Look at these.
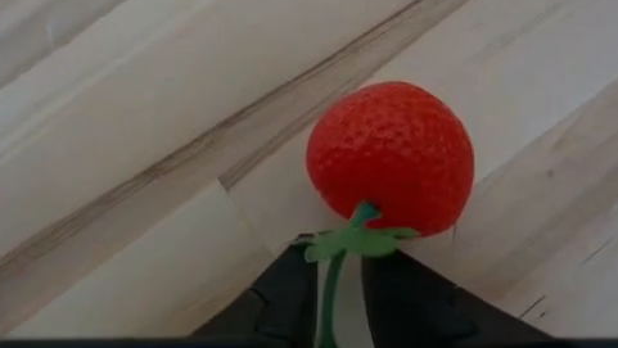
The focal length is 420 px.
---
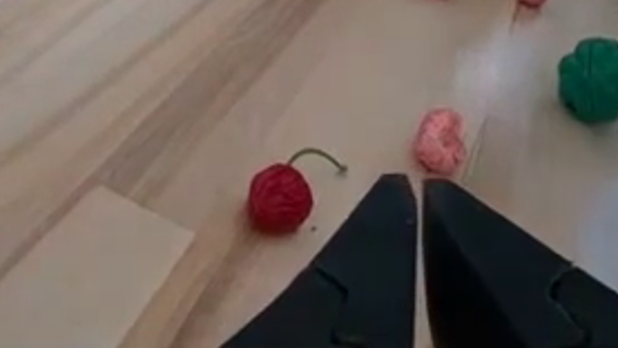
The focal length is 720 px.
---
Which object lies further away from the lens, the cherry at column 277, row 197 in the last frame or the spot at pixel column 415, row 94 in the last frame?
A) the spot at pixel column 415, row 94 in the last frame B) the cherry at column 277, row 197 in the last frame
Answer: A) the spot at pixel column 415, row 94 in the last frame
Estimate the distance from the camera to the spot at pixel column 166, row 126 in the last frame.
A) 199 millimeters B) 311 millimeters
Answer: B) 311 millimeters
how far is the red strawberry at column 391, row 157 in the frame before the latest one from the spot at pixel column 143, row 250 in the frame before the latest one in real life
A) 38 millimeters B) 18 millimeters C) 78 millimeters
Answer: C) 78 millimeters
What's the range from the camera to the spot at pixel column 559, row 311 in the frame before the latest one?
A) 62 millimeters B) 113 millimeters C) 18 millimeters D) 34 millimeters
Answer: B) 113 millimeters
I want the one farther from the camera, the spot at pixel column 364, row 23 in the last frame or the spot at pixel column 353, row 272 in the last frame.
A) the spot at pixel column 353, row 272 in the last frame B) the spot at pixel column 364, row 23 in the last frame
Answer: B) the spot at pixel column 364, row 23 in the last frame
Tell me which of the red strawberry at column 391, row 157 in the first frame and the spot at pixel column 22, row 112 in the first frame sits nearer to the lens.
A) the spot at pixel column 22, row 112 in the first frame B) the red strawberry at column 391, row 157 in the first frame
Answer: B) the red strawberry at column 391, row 157 in the first frame
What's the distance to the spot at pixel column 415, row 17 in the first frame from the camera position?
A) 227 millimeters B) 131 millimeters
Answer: B) 131 millimeters
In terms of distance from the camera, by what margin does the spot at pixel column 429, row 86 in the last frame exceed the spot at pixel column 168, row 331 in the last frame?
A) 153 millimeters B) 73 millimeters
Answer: A) 153 millimeters
